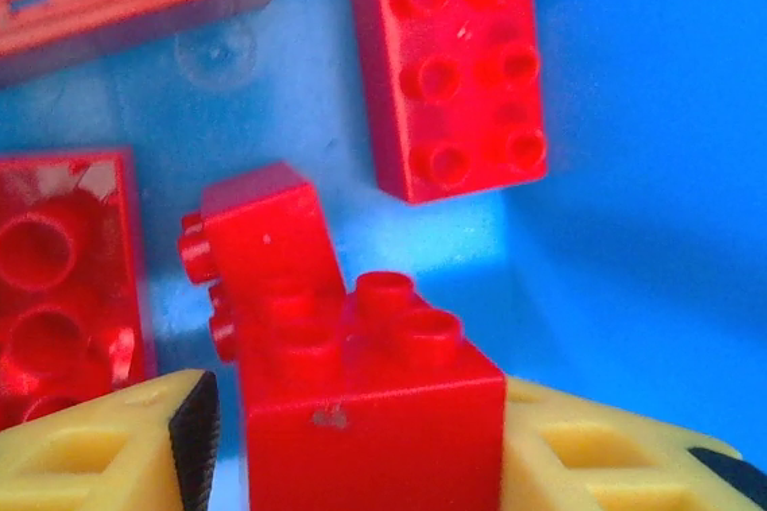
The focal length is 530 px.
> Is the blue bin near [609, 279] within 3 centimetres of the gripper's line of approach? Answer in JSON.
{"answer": false}
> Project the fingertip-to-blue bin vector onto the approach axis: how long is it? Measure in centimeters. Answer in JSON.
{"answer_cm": 1.3}
